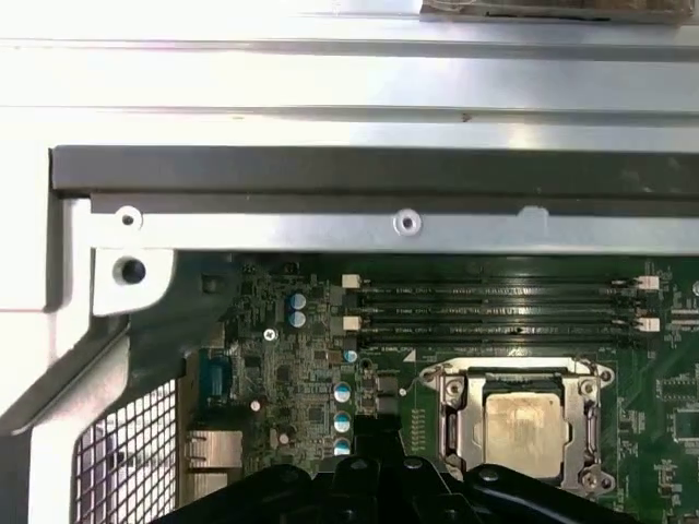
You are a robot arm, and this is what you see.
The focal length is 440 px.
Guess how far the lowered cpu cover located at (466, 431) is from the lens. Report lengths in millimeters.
Its depth is about 217 mm.
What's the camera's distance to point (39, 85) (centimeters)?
Roughly 24.0 cm.
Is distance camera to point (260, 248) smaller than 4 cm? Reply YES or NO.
NO
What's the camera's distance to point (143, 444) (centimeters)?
Its depth is about 15.6 cm.
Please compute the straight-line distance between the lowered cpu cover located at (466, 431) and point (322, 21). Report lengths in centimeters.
About 24.2 cm.
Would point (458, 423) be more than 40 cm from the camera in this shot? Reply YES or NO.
NO
